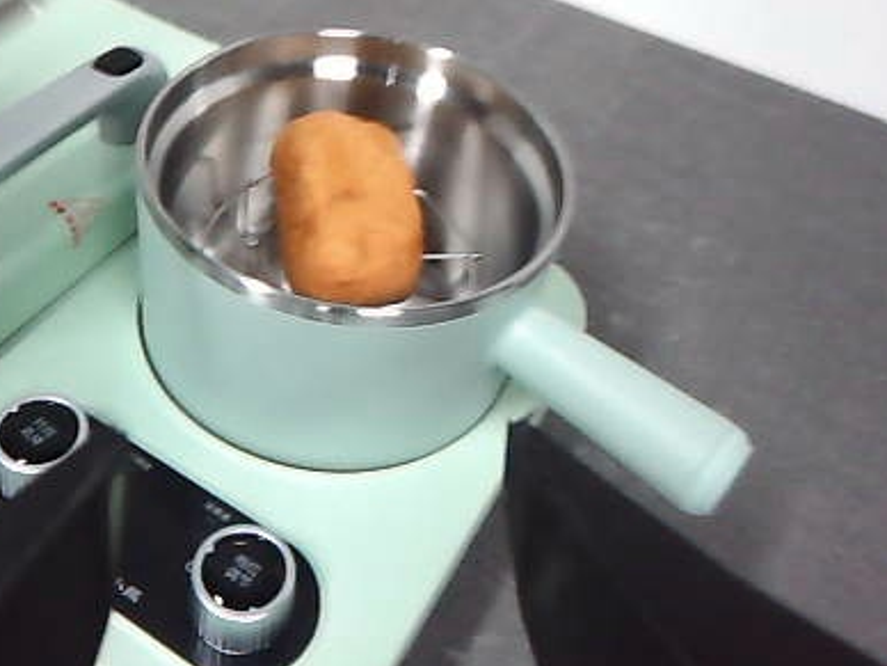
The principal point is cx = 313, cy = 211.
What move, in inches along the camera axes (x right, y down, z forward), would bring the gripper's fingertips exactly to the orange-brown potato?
(0.4, -1.2, 9.2)
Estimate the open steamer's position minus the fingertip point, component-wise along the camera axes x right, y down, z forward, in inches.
(0.0, 0.6, 8.3)
